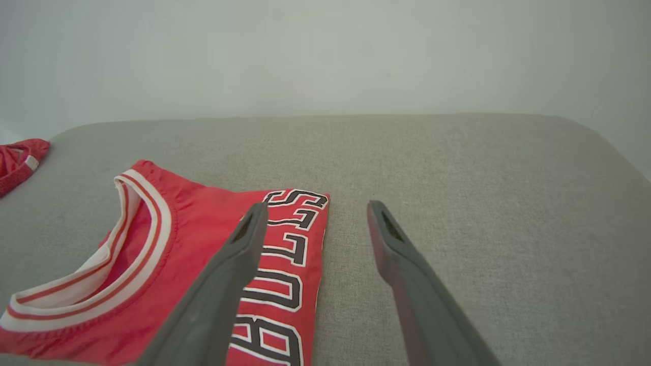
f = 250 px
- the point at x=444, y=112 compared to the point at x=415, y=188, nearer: The point at x=415, y=188
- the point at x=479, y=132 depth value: 13.7 inches
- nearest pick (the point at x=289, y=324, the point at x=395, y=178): The point at x=289, y=324
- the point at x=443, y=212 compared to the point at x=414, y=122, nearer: The point at x=443, y=212
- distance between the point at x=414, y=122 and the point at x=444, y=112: 8.9 inches
